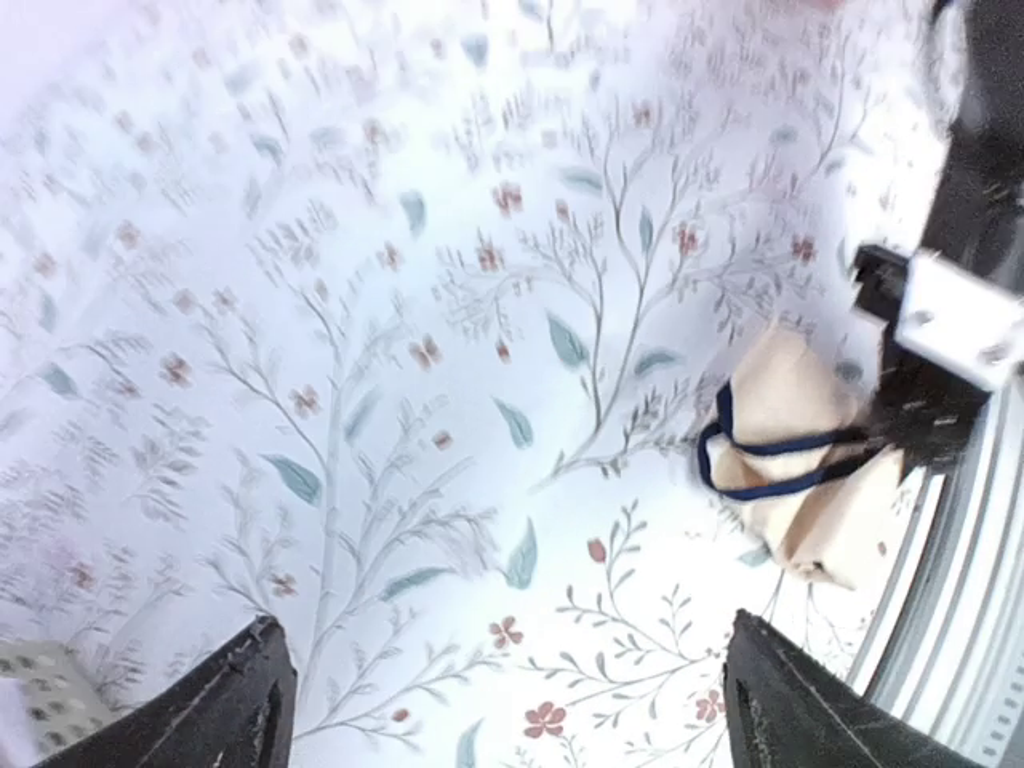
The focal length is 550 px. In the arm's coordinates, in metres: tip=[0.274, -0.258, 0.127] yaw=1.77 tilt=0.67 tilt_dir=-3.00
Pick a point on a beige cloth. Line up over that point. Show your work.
Beige cloth: pixel (820, 532)
Where the gripper would land: (496, 565)
Error right in the image ≈ 0.145 m
Error up in the image ≈ 0.007 m
Image right, in the arm's axes = (cos(yaw), sin(yaw)) = (cos(1.77), sin(1.77)) = (-0.198, 0.980)
Image up, in the arm's axes = (-sin(yaw), cos(yaw)) = (-0.980, -0.198)
Move = error right · image right + error up · image up = 0.145 · (-0.198, 0.980) + 0.007 · (-0.980, -0.198) = (-0.036, 0.141) m
Target = tip + move = (0.274, -0.258) + (-0.036, 0.141) = (0.238, -0.117) m
Length of the move = √((-0.036)² + 0.141²) = 0.146 m
Lined up before moving (within 0.02 m)? 0.146 ≥ 0.02, so no
